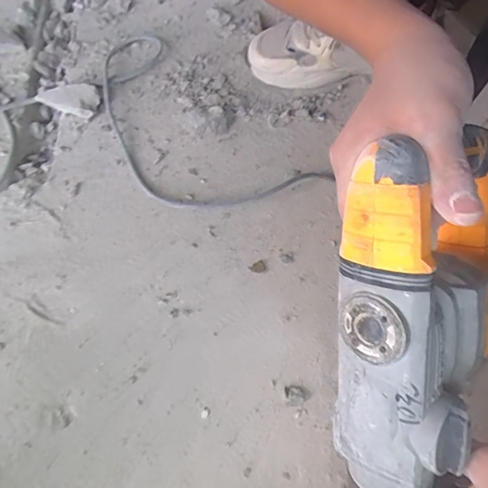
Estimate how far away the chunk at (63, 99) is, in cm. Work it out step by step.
Edge pixels: (38, 92), (97, 110)
Real span ≈ 9.1 cm
Span in the image = sqrt((97 - 38)^2 + (110 - 92)^2) = 62 px
Focal length ≈ 410 px
Distance = focal length * real span / span in the image = 410 * 9.1 / 62 = 60.2 cm
